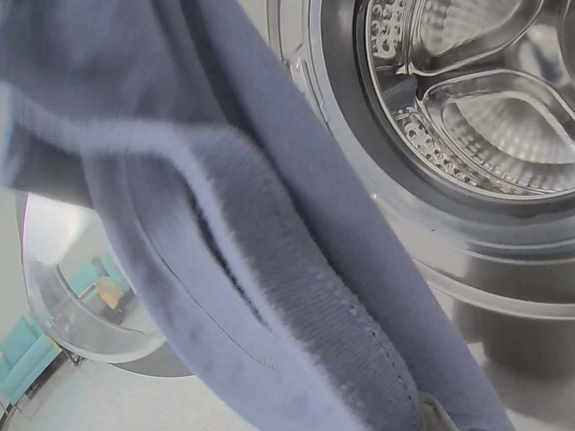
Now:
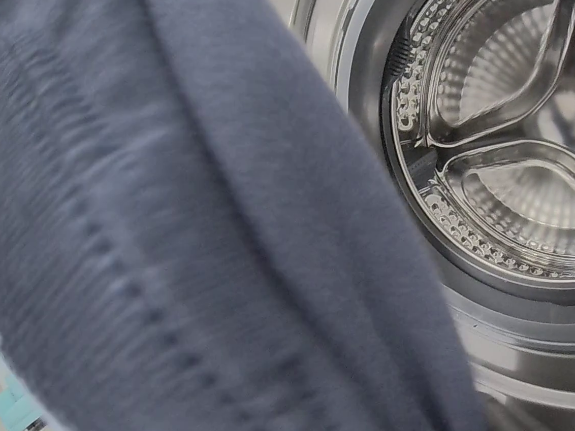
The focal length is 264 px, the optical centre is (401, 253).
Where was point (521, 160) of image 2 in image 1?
[500, 91]
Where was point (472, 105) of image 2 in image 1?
[456, 36]
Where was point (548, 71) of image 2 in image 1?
[530, 6]
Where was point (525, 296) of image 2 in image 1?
[485, 209]
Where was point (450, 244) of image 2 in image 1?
[422, 165]
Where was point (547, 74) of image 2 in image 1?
[529, 8]
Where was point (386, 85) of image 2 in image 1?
[360, 6]
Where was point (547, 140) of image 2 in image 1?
[525, 71]
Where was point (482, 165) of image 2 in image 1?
[462, 95]
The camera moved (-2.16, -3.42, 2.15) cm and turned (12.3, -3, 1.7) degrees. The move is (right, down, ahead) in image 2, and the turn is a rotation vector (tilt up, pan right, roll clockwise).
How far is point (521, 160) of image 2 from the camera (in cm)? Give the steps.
Match in image 1: (500, 91)
Lens distortion: too large to triangulate
Estimated depth ≈ 41.3 cm
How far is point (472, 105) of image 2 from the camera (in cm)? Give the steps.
Match in image 1: (456, 36)
Lens distortion: too large to triangulate
Estimated depth ≈ 42.3 cm
